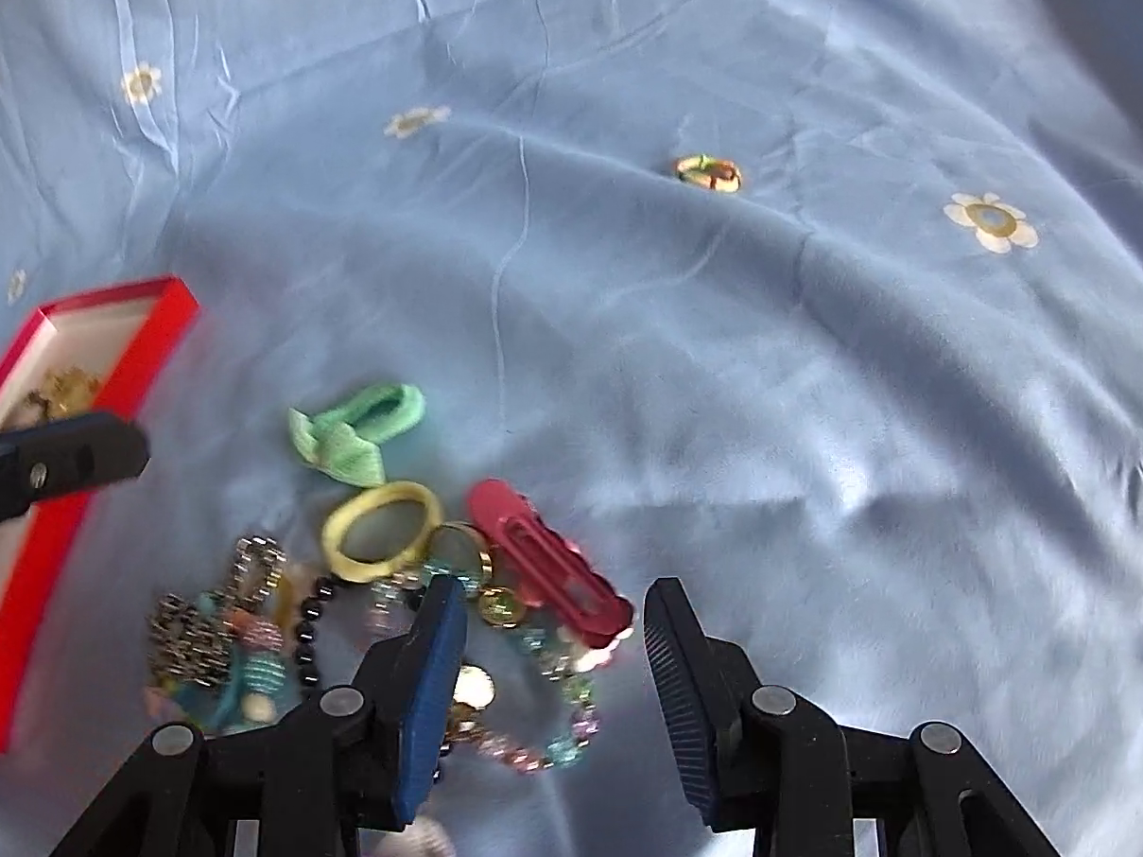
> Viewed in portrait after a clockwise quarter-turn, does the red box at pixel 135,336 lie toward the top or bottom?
top
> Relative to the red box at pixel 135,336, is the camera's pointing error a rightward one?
yes
